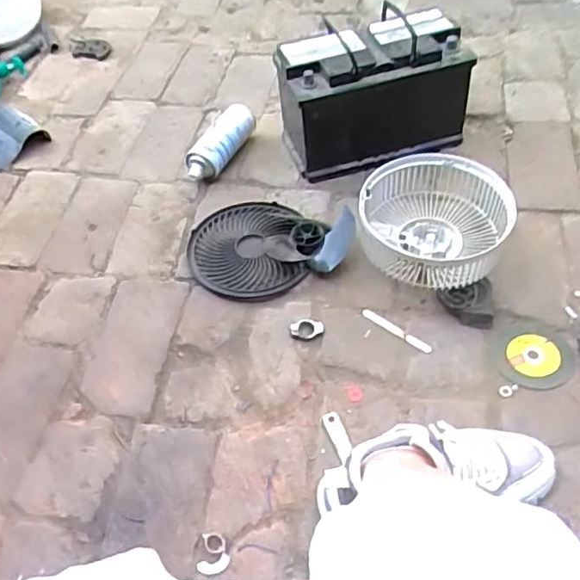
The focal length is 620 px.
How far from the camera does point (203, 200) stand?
1.079m

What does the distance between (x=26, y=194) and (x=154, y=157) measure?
248 millimetres

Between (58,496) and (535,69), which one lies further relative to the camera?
(535,69)

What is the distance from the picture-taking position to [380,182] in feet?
3.105

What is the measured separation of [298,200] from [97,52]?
0.688m

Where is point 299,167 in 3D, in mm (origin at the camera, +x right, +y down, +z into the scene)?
(16, -217, 1092)

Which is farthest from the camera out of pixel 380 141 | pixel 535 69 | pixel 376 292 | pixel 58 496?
pixel 535 69

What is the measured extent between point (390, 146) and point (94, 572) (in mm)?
845

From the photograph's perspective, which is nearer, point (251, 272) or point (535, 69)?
point (251, 272)

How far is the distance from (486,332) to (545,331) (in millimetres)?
76

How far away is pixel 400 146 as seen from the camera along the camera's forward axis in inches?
41.41

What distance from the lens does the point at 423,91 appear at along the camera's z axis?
0.971m

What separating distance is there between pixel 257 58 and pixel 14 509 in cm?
94.7

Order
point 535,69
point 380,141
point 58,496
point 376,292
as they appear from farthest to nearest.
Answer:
point 535,69 → point 380,141 → point 376,292 → point 58,496

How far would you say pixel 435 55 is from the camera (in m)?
0.953

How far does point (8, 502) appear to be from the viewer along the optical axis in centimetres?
77.6

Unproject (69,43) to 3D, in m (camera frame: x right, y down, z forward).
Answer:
(-0.523, -0.584, 1.451)

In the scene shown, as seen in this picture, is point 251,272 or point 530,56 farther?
point 530,56

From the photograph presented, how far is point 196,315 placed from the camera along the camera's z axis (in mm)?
925

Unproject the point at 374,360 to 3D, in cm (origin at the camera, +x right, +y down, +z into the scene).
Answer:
(11.5, 9.7, 84.5)

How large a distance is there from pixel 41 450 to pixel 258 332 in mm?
330

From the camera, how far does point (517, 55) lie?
120.0 cm

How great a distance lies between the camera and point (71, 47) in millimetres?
1444
